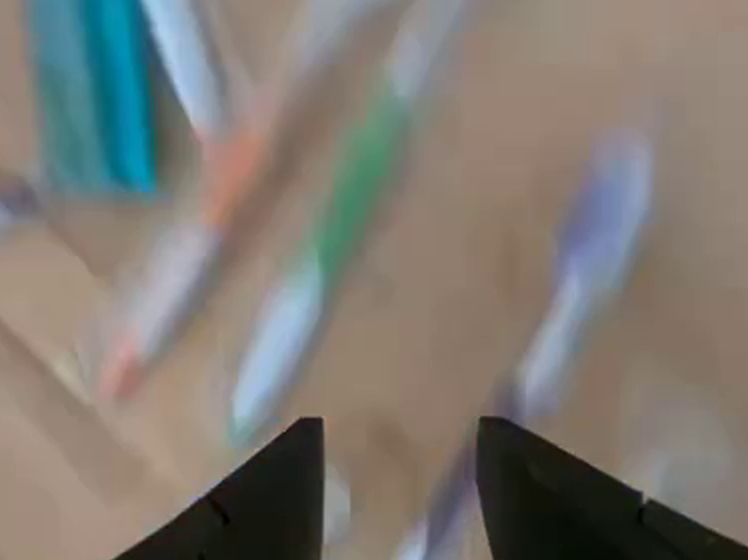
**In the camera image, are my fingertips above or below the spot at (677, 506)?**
Above.

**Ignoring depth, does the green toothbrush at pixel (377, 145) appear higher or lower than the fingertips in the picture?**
Higher.

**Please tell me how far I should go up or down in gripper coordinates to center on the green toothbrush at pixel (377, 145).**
Up 41 millimeters.

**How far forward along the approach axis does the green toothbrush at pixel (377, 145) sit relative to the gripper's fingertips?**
91 millimeters.

